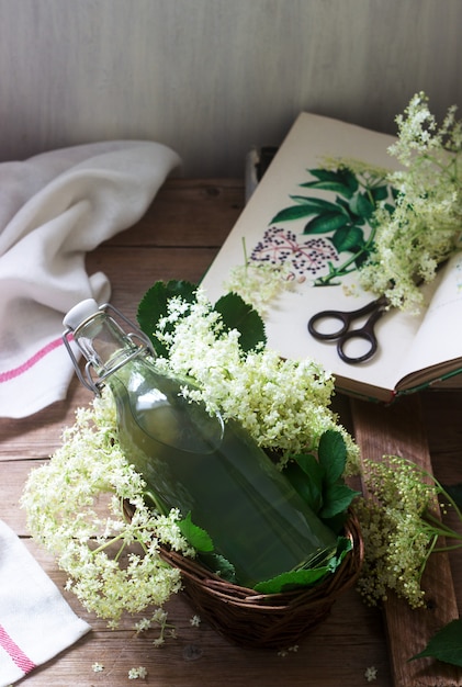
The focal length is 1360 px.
### Determine whether the metal wire clasp is wider than 2 centimetres. Write 1 for yes and 0 for no.
1

### depth from camera for the black scissors
A rough figure will do. Spell it out.
One hundred fifteen centimetres.

### Jaw opening for the glass bottle? A rough figure will do. Spell it out.
Eight centimetres.

